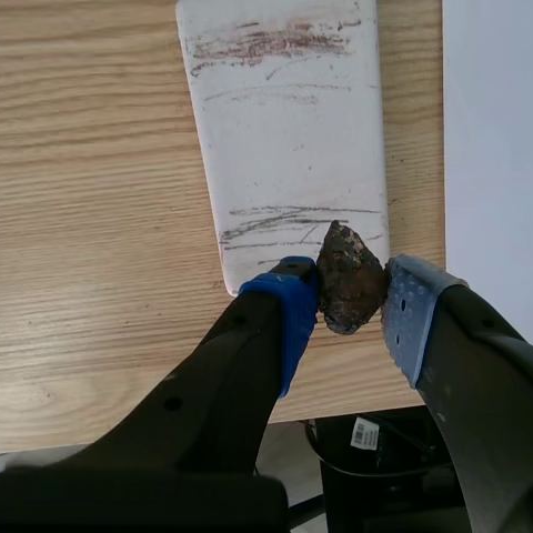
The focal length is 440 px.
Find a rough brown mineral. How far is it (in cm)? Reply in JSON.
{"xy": [350, 274], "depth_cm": 12.6}
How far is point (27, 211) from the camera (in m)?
0.155
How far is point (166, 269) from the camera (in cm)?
16.5
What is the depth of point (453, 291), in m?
0.111
